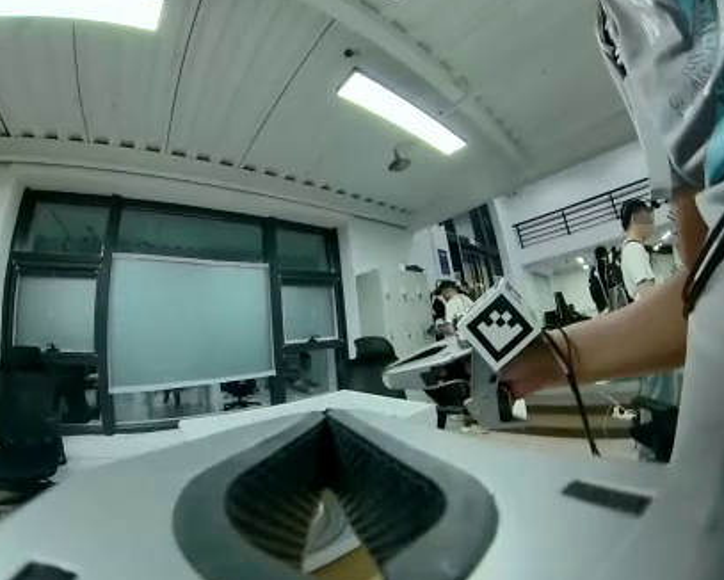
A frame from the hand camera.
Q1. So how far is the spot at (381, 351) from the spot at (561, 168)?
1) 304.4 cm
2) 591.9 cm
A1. 1

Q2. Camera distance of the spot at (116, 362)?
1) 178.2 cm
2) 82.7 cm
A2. 1

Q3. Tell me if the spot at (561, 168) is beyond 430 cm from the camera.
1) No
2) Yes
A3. 1

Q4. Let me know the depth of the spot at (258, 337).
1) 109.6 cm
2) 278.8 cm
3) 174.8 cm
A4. 2

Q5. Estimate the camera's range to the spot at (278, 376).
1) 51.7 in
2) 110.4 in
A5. 2

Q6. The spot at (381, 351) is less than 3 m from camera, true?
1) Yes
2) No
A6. 1

